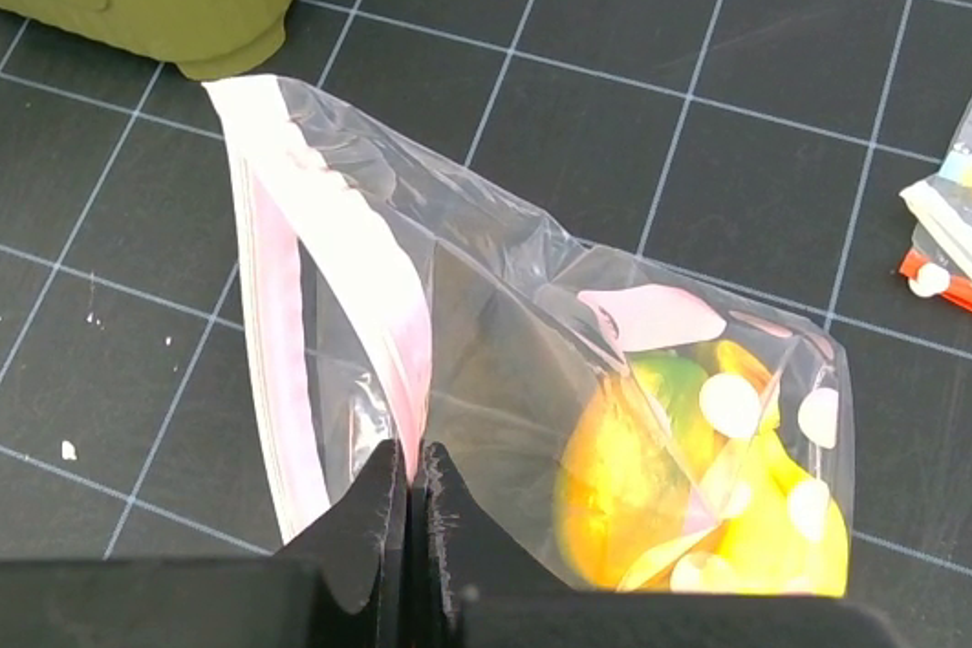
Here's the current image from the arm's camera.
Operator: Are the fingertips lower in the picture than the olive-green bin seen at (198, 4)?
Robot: Yes.
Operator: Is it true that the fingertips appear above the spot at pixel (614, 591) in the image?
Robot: Yes.
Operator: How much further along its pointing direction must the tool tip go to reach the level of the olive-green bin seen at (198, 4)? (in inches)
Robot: About 12.1 inches along the axis.
